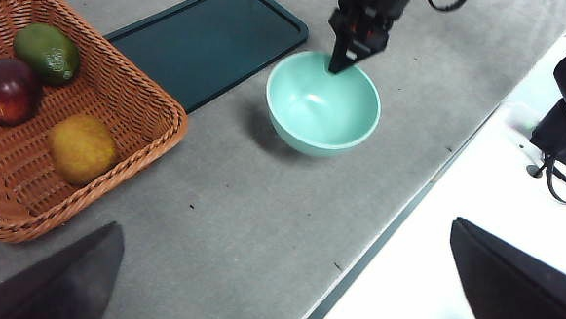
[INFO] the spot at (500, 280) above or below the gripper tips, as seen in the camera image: below
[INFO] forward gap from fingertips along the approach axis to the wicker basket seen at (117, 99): 364 mm
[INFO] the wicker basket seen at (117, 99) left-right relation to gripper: left
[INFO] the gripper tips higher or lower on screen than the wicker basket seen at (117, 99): lower
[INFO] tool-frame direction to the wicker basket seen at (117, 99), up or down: down
